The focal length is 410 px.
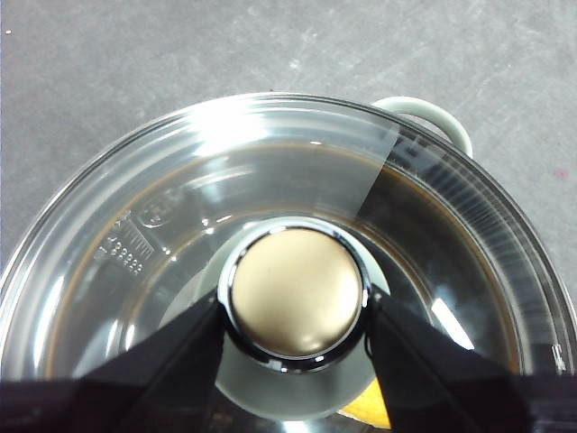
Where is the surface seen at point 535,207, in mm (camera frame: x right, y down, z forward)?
(207, -8, 354)

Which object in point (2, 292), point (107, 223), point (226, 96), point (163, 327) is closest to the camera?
point (163, 327)

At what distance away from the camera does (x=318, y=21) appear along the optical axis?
43.4 centimetres

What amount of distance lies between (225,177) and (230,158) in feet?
0.036

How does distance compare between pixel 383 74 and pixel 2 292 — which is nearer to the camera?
pixel 2 292

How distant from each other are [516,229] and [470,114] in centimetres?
22.8

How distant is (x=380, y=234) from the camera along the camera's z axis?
24.2cm

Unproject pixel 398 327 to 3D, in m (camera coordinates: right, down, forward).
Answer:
(0.025, 0.027, 0.100)

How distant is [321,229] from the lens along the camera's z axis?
0.119 meters

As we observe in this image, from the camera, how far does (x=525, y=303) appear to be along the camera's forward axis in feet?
0.624

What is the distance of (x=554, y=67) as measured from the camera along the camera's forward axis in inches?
16.47

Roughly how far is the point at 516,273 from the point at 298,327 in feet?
0.446

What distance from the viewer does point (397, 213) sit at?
0.232m

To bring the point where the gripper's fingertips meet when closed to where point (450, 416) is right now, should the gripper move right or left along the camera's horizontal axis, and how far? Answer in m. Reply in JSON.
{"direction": "right", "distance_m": 0.028}

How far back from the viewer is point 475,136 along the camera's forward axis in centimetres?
38.1

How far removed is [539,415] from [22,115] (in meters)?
0.442

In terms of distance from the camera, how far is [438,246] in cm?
22.2

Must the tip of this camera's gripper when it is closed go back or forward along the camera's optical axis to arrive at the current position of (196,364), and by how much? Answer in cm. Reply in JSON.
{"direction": "back", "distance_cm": 3.5}

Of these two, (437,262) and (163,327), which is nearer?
(163,327)

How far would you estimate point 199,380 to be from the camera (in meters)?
0.100

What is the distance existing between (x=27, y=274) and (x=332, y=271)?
0.464ft

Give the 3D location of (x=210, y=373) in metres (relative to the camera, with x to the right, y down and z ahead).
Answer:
(-0.022, 0.041, 0.108)

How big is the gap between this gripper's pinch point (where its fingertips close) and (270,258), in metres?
0.025

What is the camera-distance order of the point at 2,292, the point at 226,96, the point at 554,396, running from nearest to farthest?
the point at 554,396
the point at 2,292
the point at 226,96

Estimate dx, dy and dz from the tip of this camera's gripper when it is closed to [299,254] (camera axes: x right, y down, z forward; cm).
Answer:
(0.1, -1.6, -1.8)

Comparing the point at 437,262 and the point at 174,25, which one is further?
the point at 174,25

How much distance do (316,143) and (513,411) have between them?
18.3cm
